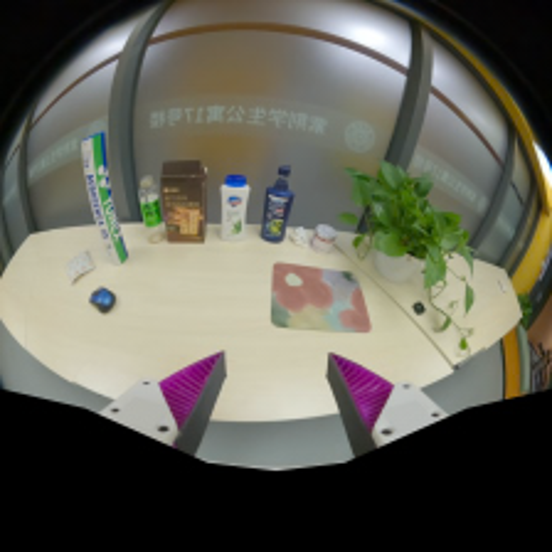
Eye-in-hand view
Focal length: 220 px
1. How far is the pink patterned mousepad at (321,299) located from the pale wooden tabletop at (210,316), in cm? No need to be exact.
28 cm
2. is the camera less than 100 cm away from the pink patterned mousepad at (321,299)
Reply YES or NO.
YES
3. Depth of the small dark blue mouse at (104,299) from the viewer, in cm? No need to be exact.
39 cm
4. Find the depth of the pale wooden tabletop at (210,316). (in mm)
457 mm
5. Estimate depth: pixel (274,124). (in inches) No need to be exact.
22 in
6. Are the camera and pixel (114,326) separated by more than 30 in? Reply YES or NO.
NO
